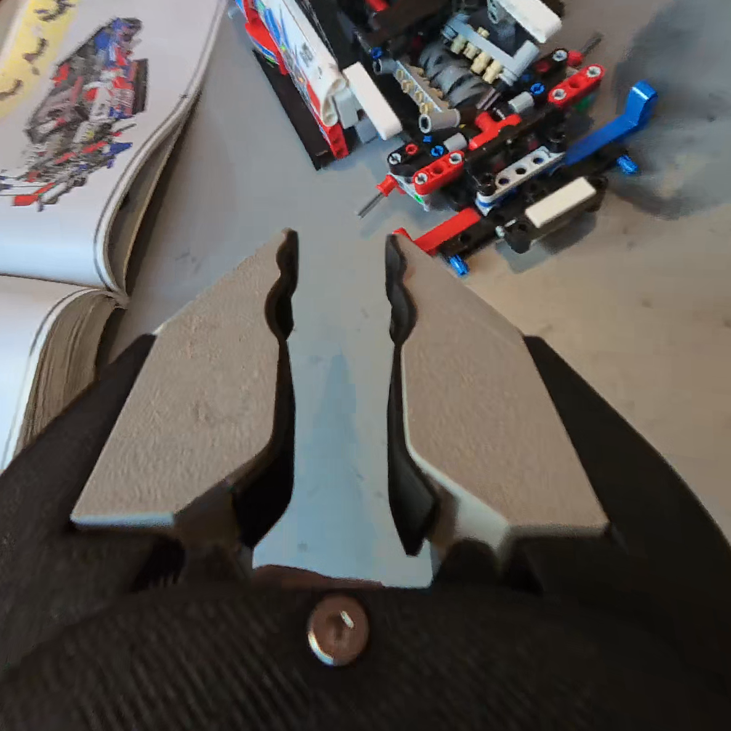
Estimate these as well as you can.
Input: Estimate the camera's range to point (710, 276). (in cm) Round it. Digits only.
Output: 19
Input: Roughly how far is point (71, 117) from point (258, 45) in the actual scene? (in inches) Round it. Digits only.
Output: 5
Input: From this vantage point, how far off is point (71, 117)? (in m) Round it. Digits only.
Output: 0.28
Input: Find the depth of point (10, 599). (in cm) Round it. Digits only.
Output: 6
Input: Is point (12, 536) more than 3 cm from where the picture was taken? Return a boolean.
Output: true
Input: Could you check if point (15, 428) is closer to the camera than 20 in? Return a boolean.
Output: true
